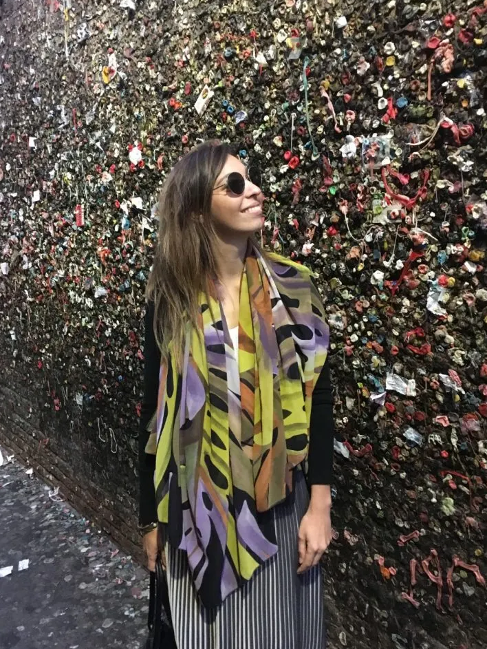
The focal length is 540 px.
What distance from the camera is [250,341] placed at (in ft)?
4.73

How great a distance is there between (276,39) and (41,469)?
148 inches

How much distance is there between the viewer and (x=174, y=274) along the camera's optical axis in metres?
1.52

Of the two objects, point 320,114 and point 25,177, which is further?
point 25,177

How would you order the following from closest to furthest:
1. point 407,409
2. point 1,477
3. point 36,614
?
point 407,409
point 36,614
point 1,477

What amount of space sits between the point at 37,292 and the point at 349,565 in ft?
9.96

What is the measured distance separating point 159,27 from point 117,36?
0.40 metres

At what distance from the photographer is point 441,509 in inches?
66.6

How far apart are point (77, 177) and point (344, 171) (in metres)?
2.07

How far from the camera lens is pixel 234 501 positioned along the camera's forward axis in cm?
140

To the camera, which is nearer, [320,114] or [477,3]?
[477,3]

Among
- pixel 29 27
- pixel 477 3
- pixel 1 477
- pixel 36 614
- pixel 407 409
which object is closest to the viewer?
pixel 477 3

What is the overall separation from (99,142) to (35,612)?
2.57 metres

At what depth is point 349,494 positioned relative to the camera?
78.1 inches

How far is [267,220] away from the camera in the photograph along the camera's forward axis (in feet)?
6.90

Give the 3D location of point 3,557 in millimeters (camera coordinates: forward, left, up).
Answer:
(3320, 1482, -1441)

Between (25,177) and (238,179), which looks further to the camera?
(25,177)

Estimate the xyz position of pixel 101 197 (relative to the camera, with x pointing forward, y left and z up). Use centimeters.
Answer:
(309, 82, 73)

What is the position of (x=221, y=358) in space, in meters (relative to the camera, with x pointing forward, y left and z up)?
(1.42, 0.06, -0.09)

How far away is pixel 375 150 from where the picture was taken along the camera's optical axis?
1.68 meters

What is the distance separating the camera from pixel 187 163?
4.91 ft

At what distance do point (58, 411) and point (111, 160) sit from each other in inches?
78.8

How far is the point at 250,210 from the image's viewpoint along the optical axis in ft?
4.76
